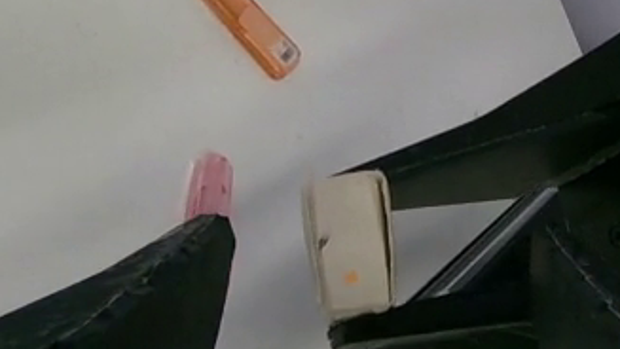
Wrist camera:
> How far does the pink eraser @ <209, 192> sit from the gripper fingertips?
0.293 m away.
